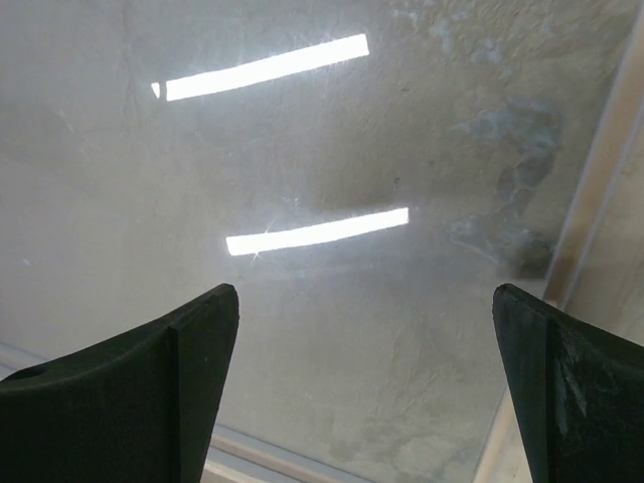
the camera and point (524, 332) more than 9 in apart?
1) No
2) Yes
1
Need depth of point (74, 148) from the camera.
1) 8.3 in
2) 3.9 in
1
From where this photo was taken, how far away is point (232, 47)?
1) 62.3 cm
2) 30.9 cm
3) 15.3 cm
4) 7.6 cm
3
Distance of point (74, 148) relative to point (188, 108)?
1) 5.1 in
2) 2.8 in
2
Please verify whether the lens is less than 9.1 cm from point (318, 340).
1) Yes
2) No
2
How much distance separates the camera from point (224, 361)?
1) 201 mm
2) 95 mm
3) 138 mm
3
